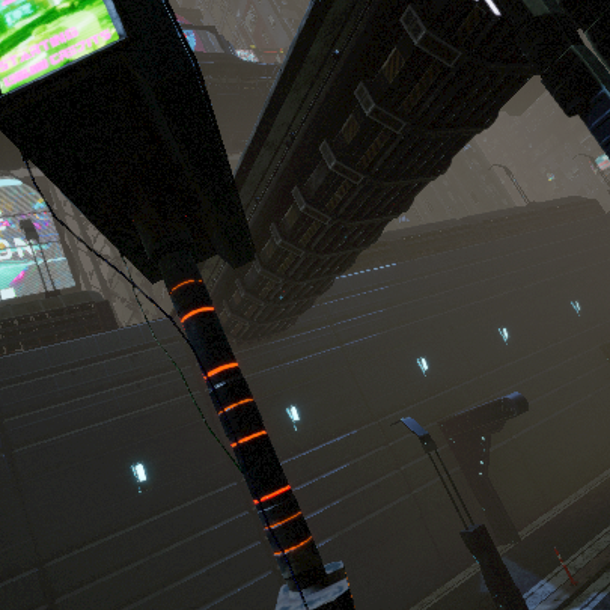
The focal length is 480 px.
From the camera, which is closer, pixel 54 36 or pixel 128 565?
pixel 54 36

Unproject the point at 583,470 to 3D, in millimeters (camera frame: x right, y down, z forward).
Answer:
(12104, 7398, 21970)

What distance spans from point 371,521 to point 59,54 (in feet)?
54.0

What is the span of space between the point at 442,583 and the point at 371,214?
13.1 metres

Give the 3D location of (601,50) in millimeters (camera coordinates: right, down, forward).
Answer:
(3458, -2961, 6454)

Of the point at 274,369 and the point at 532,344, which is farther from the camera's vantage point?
the point at 532,344

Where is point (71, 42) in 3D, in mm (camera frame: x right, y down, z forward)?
(-1279, -1410, 2645)

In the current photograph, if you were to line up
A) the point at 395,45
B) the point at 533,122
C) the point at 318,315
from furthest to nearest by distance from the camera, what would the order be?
the point at 533,122 → the point at 318,315 → the point at 395,45

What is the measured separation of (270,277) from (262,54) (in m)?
41.8

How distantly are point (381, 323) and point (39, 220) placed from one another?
20.3 metres

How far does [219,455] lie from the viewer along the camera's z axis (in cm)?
1502

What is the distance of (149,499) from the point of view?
13.5 meters

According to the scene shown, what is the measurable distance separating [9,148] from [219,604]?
2063 cm

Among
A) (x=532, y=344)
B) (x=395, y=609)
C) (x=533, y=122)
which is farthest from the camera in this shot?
(x=533, y=122)

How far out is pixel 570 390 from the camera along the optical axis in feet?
77.7

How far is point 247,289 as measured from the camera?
14.0 meters

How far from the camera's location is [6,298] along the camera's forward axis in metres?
23.9

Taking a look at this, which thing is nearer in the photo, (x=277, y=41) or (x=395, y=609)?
(x=395, y=609)

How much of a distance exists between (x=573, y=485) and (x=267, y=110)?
800 inches

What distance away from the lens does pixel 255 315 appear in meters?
15.0

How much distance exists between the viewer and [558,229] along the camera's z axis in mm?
29606

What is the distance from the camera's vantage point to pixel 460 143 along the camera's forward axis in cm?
1045

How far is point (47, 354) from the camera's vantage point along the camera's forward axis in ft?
45.5
